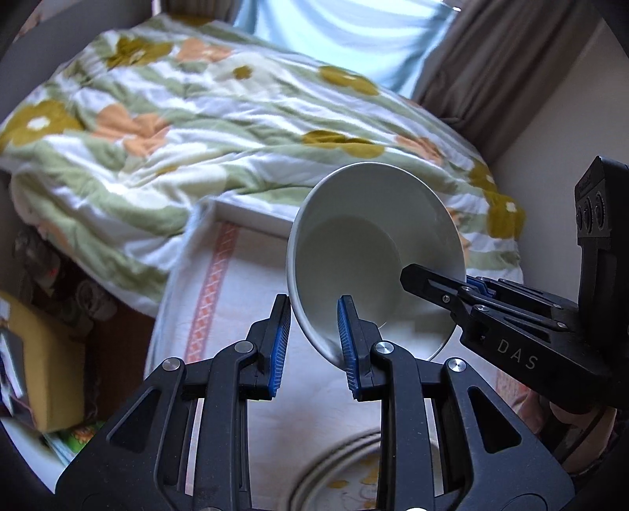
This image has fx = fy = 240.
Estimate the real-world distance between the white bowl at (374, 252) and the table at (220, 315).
~0.159 meters

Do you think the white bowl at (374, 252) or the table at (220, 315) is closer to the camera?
The white bowl, it seems.

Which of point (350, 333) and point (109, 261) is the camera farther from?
Point (109, 261), it's more distant.

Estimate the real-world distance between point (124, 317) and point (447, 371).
Estimated: 1.054 meters.

